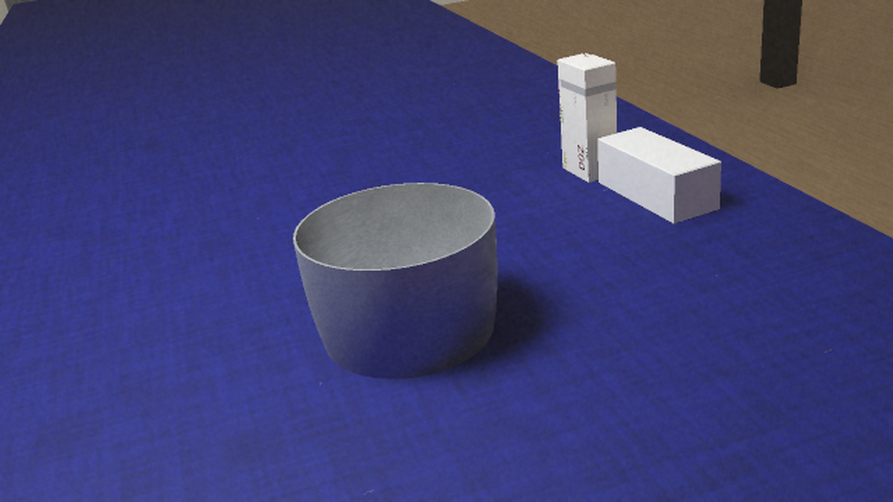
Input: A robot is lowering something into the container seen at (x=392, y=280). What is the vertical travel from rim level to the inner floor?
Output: ~5.4 centimetres
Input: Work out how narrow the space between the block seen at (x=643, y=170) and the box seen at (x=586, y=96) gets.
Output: ~0.4 centimetres
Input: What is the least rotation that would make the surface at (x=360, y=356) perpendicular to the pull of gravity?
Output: ~81°
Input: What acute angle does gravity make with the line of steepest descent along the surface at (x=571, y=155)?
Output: ~0°
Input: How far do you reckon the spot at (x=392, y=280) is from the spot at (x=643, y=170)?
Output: ~22.3 centimetres
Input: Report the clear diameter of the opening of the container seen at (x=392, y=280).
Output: ~9.5 centimetres
